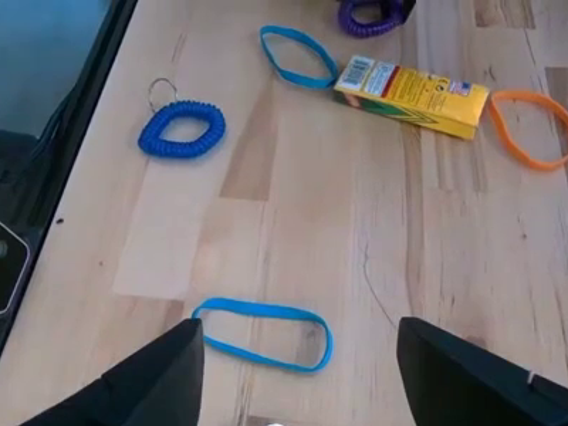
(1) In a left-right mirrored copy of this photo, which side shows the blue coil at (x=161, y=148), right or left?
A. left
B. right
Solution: B. right
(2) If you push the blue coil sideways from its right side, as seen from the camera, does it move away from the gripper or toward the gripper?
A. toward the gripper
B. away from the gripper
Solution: B. away from the gripper
